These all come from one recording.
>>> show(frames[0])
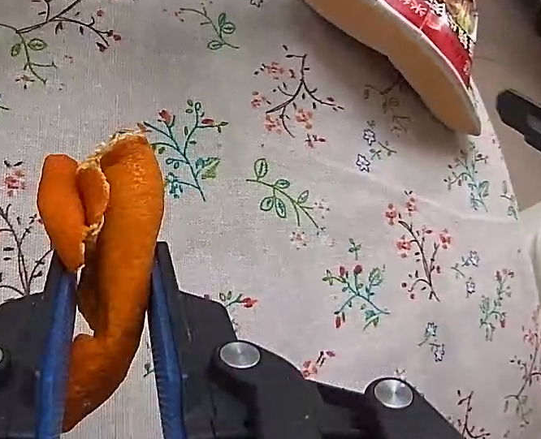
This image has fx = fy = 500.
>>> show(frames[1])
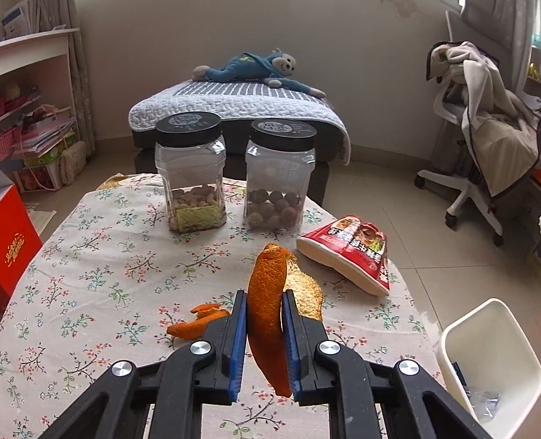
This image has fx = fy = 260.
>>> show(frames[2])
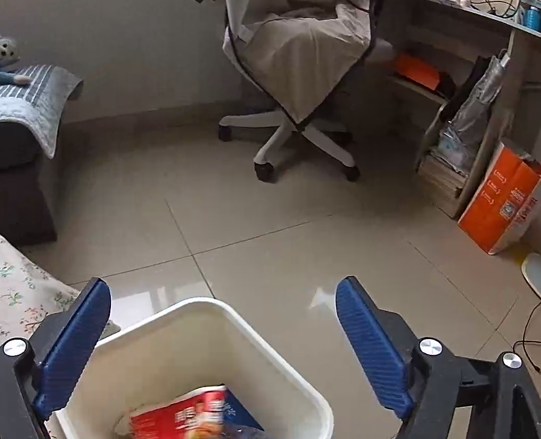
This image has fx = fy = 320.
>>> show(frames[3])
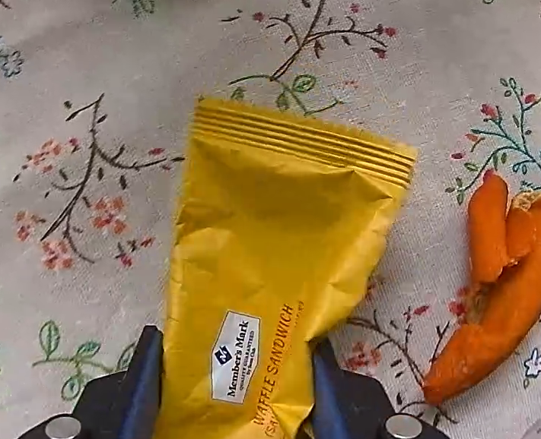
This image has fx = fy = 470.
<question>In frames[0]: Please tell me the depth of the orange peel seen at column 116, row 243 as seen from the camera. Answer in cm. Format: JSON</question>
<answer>{"answer_cm": 10.2}</answer>
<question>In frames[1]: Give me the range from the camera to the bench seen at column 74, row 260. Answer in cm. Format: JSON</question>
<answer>{"answer_cm": 31.1}</answer>
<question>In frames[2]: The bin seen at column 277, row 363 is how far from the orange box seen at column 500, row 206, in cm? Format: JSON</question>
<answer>{"answer_cm": 92.1}</answer>
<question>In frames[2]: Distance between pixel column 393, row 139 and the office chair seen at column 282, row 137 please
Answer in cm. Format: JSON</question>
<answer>{"answer_cm": 72.5}</answer>
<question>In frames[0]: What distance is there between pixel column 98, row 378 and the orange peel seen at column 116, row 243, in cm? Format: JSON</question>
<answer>{"answer_cm": 3.0}</answer>
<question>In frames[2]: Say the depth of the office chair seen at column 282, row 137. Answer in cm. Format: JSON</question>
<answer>{"answer_cm": 110.3}</answer>
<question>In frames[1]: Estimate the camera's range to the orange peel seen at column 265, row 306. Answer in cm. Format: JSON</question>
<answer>{"answer_cm": 10.6}</answer>
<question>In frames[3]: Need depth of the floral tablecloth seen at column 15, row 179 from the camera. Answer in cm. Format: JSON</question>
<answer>{"answer_cm": 12.8}</answer>
